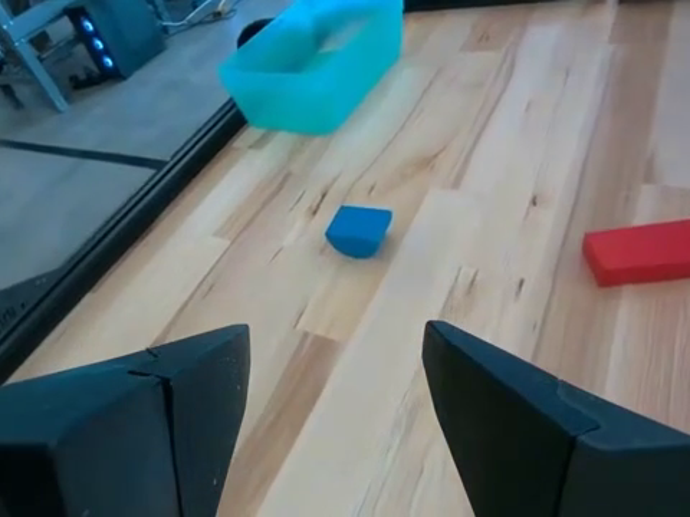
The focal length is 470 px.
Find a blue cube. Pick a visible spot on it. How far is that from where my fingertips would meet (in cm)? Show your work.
Where the fingertips would meet: at (335, 345), depth ≈ 11.0 cm
Blue cube: at (355, 231), depth ≈ 31.8 cm
Forward = object depth - fingertip depth = 31.8 - 11.0 = 20.8 cm
Right of the fingertips ≈ 3.3 cm
Down from the fingertips ≈ -4.1 cm
Distance = sqrt(forward^2 + right^2 + down^2) = sqrt(20.8^2 + 3.3^2 + (-4.1)^2) = 21.5 cm
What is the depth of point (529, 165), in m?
0.343
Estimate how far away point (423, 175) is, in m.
0.368
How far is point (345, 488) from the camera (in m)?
0.227
